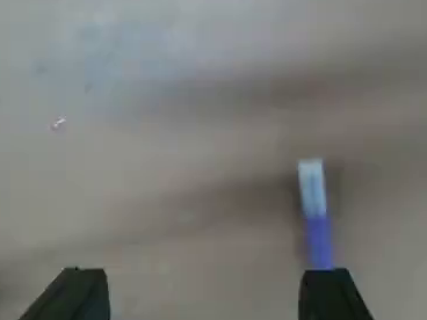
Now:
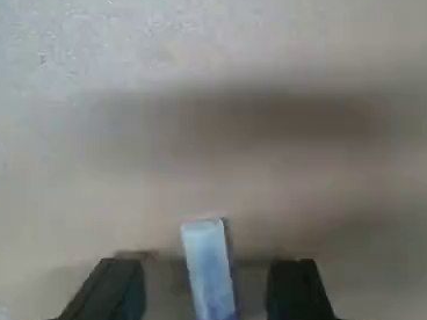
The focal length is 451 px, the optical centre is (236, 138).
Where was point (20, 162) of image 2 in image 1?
[206, 127]
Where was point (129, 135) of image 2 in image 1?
[268, 111]
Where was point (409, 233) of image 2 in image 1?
[423, 164]
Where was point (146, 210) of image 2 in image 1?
[276, 153]
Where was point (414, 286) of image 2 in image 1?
[426, 195]
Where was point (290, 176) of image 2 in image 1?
[358, 133]
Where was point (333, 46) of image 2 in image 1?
[383, 61]
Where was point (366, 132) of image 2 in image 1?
[400, 108]
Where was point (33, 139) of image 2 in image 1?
[214, 114]
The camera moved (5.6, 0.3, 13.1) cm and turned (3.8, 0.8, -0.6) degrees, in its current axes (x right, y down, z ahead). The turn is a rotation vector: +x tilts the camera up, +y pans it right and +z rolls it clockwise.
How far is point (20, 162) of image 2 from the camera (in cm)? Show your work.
In image 1: (206, 127)
Lens distortion: small
Corrected for the turn = (206, 127) rotated by (-3.8, -0.8, 0.6) degrees = (200, 157)
Disparity in x = 200 - 20 = 180 px
Pixels from centre = 200 - 236 = -36 px
Depth = (focal length * move right - pixels from centre * move ahead) / disparity = (451 * 5.6 - (-36) * 13.1) / 180 = (2525.6 - (-471.6)) / 180 = 2997.2 / 180 = 16.7 cm
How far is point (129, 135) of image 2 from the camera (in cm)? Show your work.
In image 1: (268, 111)
Lens distortion: small
Corrected for the turn = (268, 111) rotated by (-3.8, -0.8, 0.6) degrees = (262, 141)
Disparity in x = 262 - 129 = 133 px
Pixels from centre = 262 - 236 = 26 px
Depth = (focal length * move right - pixels from centre * move ahead) / disparity = (451 * 5.6 - 26 * 13.1) / 133 = (2525.6 - 340.6) / 133 = 2185 / 133 = 16.4 cm
